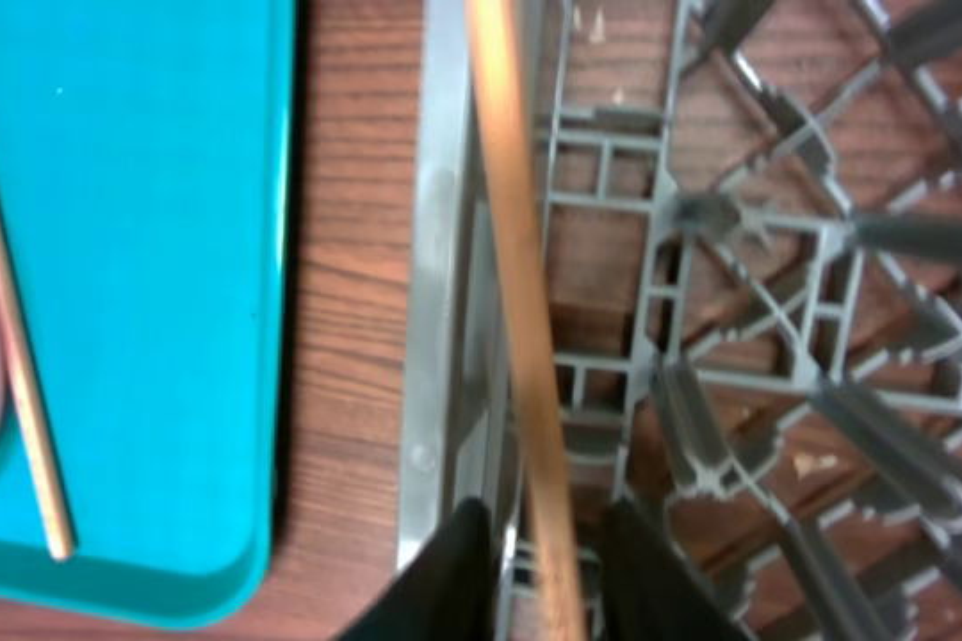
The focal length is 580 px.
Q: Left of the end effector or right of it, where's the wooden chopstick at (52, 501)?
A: left
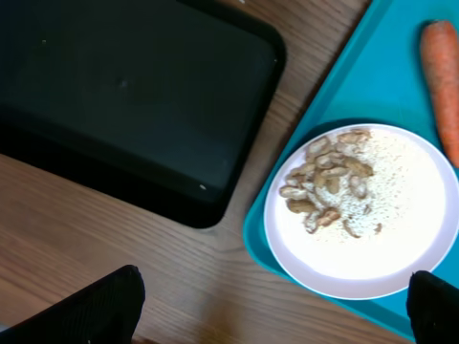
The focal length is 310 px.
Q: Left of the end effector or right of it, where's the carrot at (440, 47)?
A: right
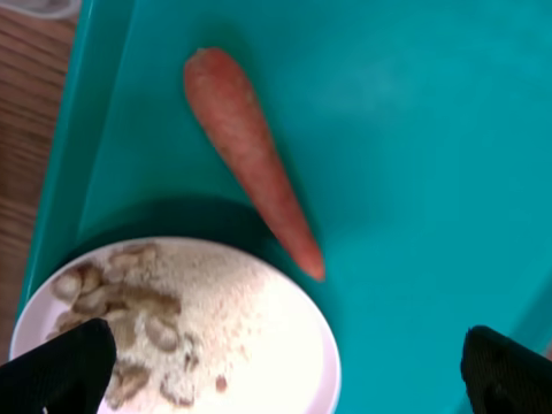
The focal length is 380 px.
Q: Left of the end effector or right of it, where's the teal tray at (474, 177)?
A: right
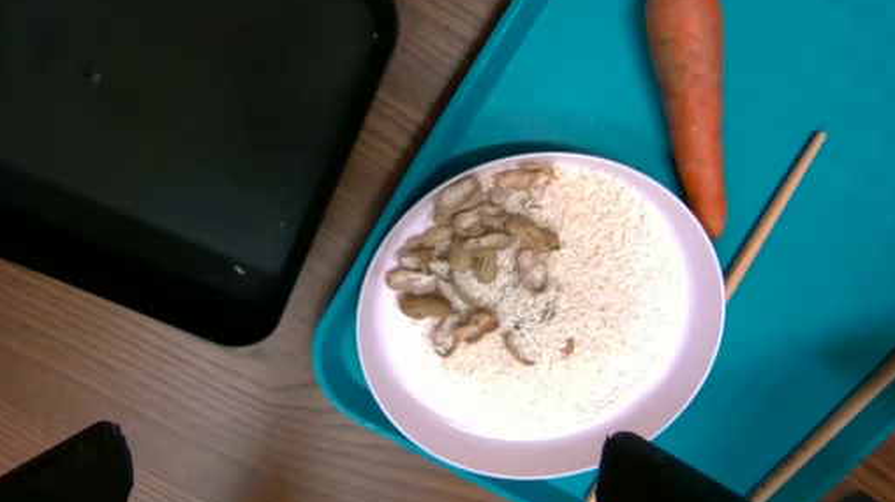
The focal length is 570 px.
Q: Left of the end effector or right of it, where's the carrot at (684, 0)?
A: right
